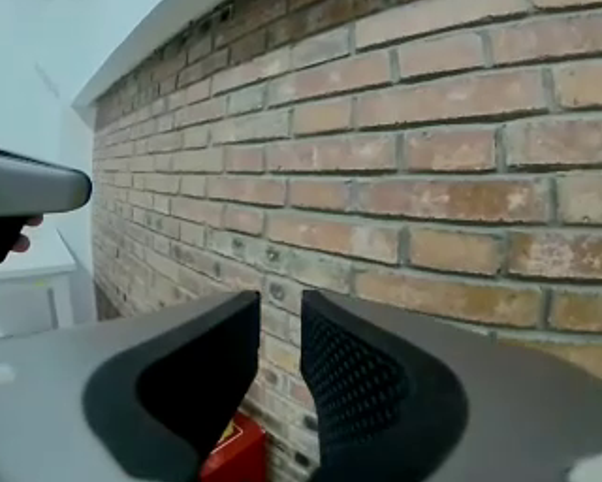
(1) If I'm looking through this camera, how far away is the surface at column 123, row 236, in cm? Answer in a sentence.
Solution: From the viewpoint of this photo, the surface at column 123, row 236 is 101.1 centimeters away.
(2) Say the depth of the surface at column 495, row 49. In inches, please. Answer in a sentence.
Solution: In camera coordinates, the surface at column 495, row 49 has a depth of 9.4 inches.
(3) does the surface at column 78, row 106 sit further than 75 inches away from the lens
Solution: No
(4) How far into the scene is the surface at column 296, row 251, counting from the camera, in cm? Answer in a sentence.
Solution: The estimated depth of the surface at column 296, row 251 from the camera is 47.2 centimeters.
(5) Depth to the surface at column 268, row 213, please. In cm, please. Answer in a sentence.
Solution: Looking through the camera, the surface at column 268, row 213 is about 50.3 centimeters away.
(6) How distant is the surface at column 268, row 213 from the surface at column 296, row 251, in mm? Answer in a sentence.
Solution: A straight line from the surface at column 296, row 251 to the surface at column 268, row 213 would be 87 millimeters long.
